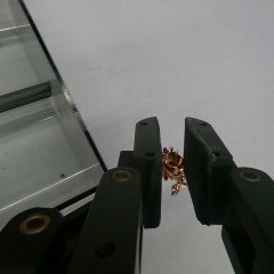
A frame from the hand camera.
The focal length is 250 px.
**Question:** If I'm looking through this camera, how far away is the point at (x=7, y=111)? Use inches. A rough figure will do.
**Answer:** 6 in.

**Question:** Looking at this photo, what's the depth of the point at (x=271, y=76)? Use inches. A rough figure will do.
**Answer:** 8 in.

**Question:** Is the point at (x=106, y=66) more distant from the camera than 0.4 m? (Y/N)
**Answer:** N.

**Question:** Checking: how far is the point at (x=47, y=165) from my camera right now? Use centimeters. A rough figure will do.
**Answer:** 14 cm.

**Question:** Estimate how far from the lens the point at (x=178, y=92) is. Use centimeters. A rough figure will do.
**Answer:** 18 cm.

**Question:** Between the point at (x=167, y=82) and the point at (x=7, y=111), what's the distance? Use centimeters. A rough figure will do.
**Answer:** 10 cm.

